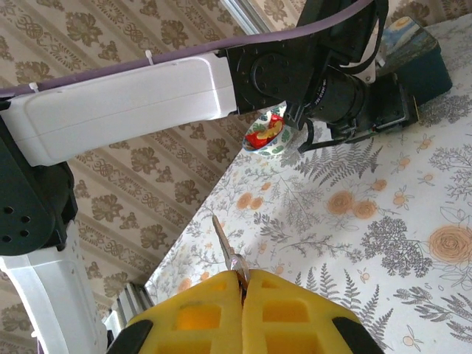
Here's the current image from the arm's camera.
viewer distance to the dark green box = 37.7 centimeters
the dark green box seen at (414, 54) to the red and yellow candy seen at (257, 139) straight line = 29.8 centimeters
